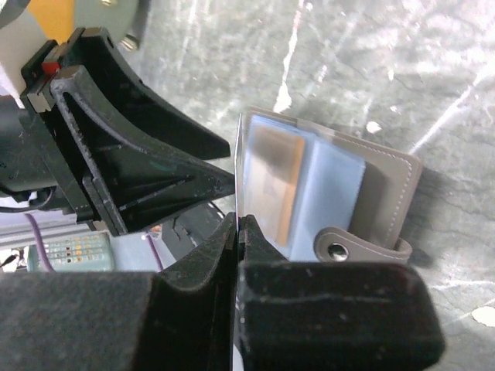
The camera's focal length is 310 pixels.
How far to the left or right of where the gripper is pointing is the card holder located at (392, 173)? A rough figure will do.
Right: 73 millimeters.
